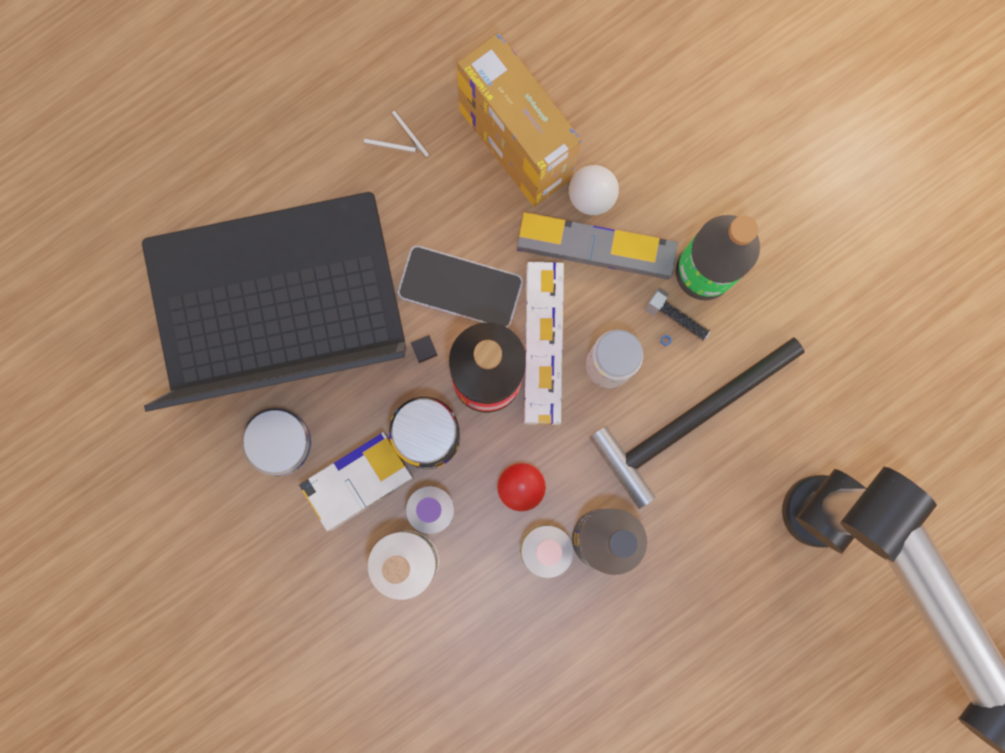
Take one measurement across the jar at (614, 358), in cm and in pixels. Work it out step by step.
Physical size ≈ 5.7 cm
Endpoints: (597, 341), (631, 376)
Size in pixels = √((631 − 597)² + (376 − 341)²) = 49 px
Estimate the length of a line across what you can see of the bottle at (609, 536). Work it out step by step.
Physical size ≈ 7.4 cm
Endpoints: (609, 509), (609, 574)
Size in pixels = 574 − 509 = 65 px
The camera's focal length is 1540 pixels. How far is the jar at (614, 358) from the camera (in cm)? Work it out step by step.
Depth = focal length × physical size / size in pixels = 1540 × 5.7 / 49 = 179.1 cm
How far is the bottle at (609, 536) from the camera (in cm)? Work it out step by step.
Depth = focal length × physical size / size in pixels = 1540 × 7.4 / 65 = 175.3 cm
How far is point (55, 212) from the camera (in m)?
1.98
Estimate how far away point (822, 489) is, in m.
1.84
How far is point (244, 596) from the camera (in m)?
1.95
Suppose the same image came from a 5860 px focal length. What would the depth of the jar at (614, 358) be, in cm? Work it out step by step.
Depth = focal length × physical size / size in pixels = 5860 × 5.7 / 49 = 681.7 cm
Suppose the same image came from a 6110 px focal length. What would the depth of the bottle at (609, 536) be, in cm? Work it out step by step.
Depth = focal length × physical size / size in pixels = 6110 × 7.4 / 65 = 695.6 cm
